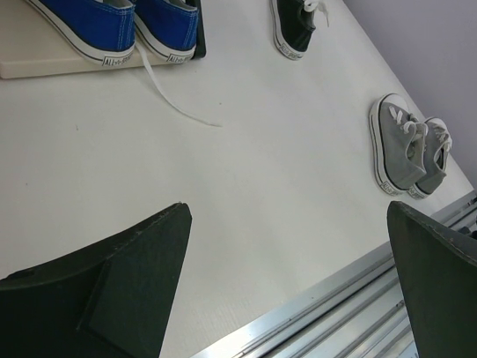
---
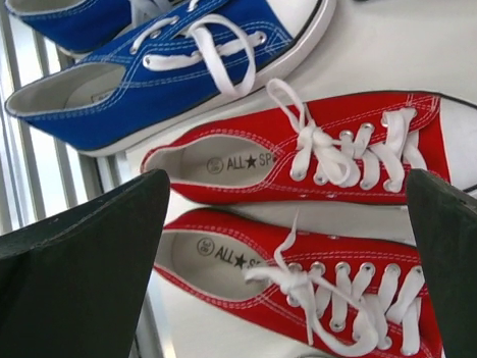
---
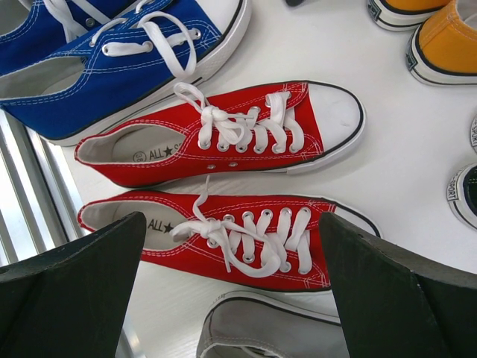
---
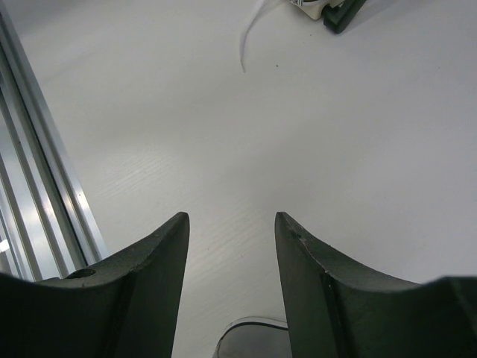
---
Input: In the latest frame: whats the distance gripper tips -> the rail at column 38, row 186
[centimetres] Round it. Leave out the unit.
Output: 33
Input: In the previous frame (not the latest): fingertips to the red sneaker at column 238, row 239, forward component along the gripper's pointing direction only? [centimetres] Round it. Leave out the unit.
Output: 3
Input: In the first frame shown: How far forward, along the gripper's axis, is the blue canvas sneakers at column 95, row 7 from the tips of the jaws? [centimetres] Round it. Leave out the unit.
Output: 28
